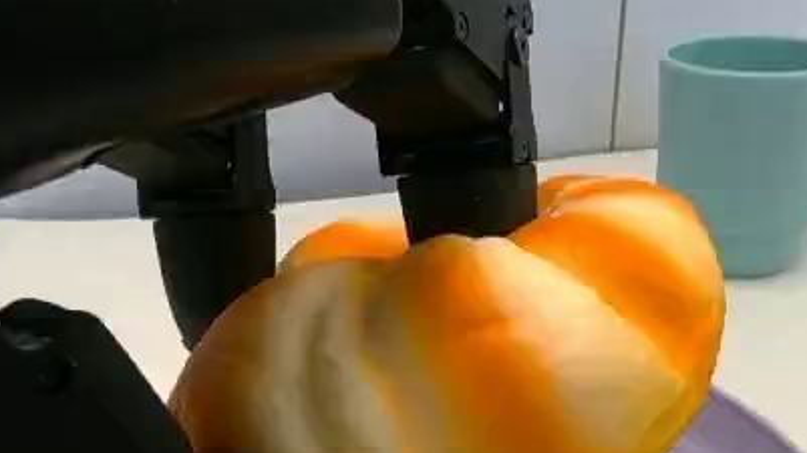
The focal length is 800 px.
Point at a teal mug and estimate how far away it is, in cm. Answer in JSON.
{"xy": [749, 103], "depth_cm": 31.5}
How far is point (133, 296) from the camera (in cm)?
37.5
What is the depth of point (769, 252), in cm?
35.3
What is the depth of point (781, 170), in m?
0.329
